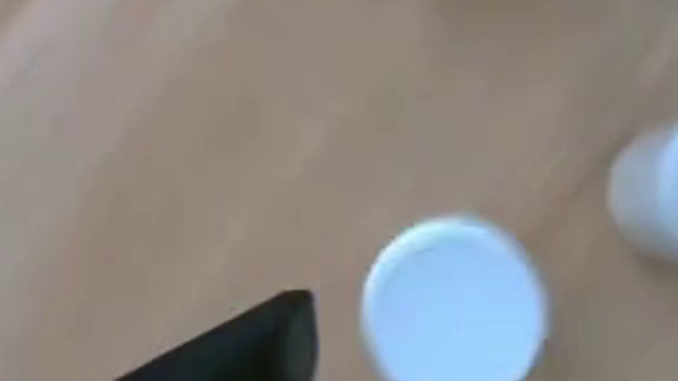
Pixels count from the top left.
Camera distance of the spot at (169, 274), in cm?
I'd say 22.3 cm.

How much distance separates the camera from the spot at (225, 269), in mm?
The spot at (225, 269) sits about 222 mm away.

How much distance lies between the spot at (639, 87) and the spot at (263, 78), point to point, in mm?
109 mm

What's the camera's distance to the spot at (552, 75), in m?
Somewhere near 0.214 m.

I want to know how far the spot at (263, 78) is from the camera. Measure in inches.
Estimated at 8.8 in.

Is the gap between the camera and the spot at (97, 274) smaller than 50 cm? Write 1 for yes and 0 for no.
1

